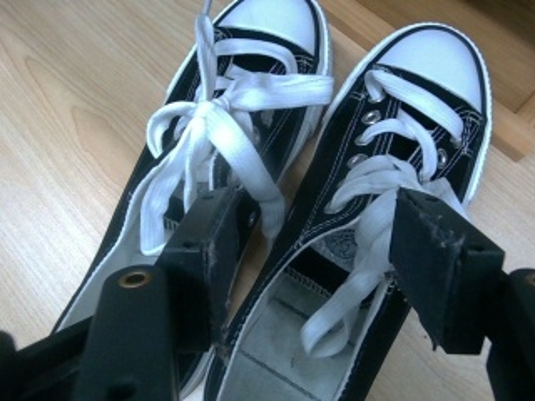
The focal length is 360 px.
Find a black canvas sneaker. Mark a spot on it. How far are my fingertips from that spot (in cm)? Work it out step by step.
Where the fingertips would meet: pixel (306, 228), depth ≈ 11.2 cm
Black canvas sneaker: pixel (233, 122), depth ≈ 13.1 cm
Ahead = object depth - fingertip depth = 13.1 - 11.2 = 1.9 cm
Right of the fingertips ≈ -2.5 cm
Down from the fingertips ≈ -3.7 cm
Straight-line distance = sqrt(ahead^2 + right^2 + down^2) = sqrt(1.9^2 + (-2.5)^2 + (-3.7)^2) = 4.9 cm
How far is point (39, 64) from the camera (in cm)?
25.7
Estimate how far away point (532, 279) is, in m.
0.069
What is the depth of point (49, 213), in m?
0.222
